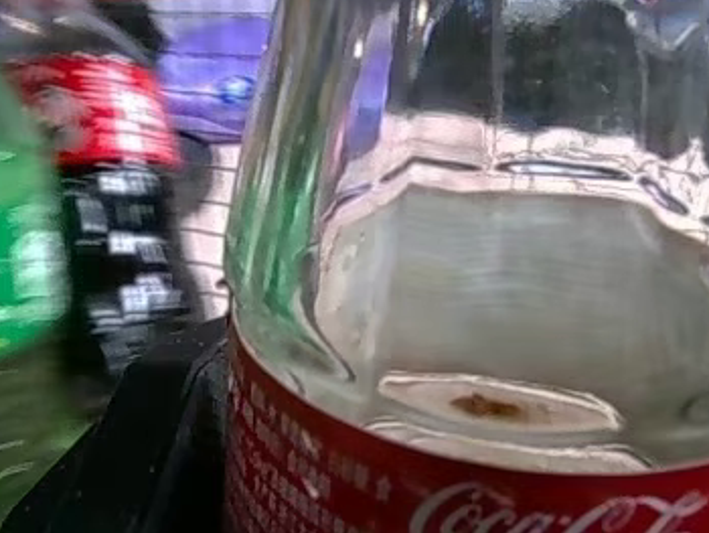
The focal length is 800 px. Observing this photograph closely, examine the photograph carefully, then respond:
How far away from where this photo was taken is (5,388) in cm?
17.7

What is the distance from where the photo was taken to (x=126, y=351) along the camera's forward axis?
23.5 centimetres

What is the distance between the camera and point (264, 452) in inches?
2.44

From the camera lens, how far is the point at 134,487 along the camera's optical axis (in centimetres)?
6.4

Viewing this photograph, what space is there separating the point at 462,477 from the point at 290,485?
0.014m

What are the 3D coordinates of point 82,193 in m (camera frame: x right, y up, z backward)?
(-0.077, 0.021, -0.232)

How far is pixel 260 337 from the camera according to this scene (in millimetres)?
61

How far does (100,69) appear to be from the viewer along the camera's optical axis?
0.241 m

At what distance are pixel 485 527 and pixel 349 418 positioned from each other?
12 mm

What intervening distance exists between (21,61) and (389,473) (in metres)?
0.220

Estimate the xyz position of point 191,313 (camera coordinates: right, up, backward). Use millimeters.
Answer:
(-51, -15, -256)

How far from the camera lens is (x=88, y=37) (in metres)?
0.251

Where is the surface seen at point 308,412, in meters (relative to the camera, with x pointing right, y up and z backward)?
(-0.003, -0.011, -0.058)

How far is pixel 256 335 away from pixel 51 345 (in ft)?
0.477

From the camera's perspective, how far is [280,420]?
0.060m

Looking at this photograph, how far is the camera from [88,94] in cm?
23.6
